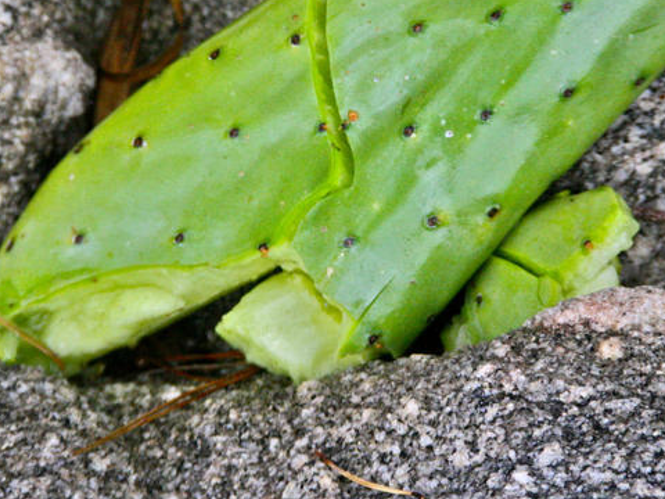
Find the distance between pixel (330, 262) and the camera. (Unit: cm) about 36.8 centimeters
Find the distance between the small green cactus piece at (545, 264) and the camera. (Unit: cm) about 37.1 centimeters
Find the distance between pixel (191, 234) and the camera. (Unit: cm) about 37.5 centimeters
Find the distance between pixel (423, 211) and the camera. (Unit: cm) about 36.7 centimeters
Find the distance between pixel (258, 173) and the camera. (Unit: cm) about 37.2 centimeters
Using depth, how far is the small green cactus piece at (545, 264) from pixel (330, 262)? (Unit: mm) about 50 millimeters
